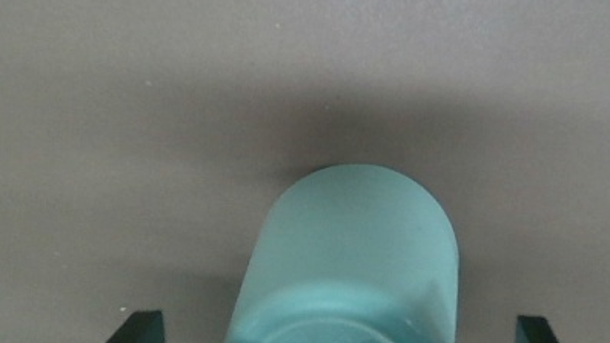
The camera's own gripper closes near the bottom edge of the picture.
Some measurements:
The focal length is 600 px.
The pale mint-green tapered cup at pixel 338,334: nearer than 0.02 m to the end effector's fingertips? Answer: No.
